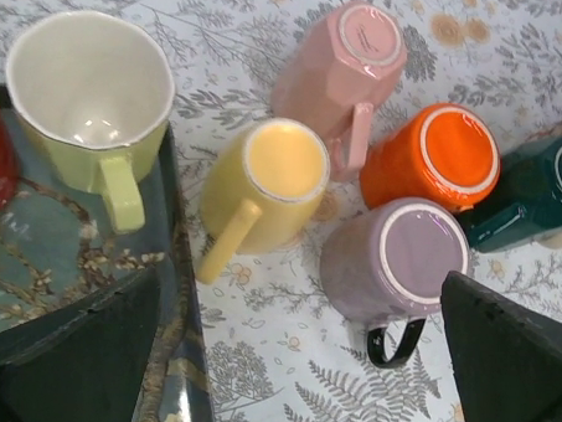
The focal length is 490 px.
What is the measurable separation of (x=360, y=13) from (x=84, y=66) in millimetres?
183

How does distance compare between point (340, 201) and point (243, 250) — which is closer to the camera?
point (243, 250)

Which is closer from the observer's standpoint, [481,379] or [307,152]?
[481,379]

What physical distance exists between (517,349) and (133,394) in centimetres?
9.5

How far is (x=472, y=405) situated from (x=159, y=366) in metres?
0.262

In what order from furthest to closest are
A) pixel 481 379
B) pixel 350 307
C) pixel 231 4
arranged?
pixel 231 4 > pixel 350 307 > pixel 481 379

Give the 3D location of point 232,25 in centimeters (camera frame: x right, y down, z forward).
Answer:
(-4.2, -16.4, 43.1)

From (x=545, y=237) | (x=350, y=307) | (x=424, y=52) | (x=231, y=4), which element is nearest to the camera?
(x=350, y=307)

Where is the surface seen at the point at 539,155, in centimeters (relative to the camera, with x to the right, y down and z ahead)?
(19.6, -4.2, 35.8)

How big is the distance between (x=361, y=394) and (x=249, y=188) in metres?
0.199

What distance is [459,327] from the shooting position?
128 millimetres

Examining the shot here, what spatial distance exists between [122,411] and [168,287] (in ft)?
0.774

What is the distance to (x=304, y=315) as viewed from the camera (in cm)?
38.1

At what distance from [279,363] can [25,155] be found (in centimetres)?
23.7

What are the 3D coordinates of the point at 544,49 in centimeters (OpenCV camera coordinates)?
(30.3, -18.6, 54.2)

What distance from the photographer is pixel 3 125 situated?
0.287 m

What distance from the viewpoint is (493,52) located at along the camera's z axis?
51.6 cm

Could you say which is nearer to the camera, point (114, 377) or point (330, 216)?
point (114, 377)

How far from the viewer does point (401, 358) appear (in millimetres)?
336

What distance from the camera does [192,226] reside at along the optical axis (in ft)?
1.227

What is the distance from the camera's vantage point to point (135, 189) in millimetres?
263

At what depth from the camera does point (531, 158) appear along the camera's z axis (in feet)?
1.187

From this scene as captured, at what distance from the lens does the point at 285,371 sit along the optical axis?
0.365m
